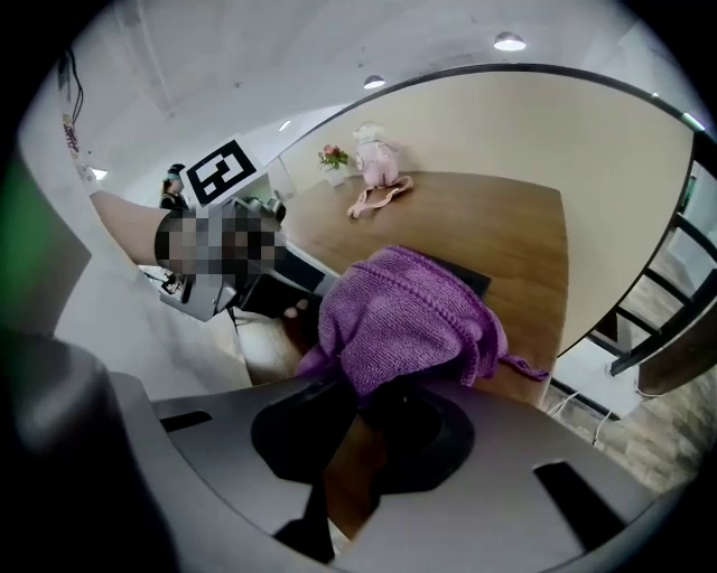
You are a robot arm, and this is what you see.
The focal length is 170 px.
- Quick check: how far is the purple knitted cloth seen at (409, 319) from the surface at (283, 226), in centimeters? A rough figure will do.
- 51 centimeters
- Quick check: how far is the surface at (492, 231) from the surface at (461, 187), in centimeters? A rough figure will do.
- 18 centimeters
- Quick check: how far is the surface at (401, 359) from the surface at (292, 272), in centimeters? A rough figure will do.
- 10 centimeters
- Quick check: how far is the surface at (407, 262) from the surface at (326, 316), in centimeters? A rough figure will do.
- 6 centimeters
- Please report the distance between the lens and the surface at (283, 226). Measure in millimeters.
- 464 millimeters
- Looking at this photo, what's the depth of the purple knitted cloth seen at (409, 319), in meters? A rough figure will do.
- 0.08 meters
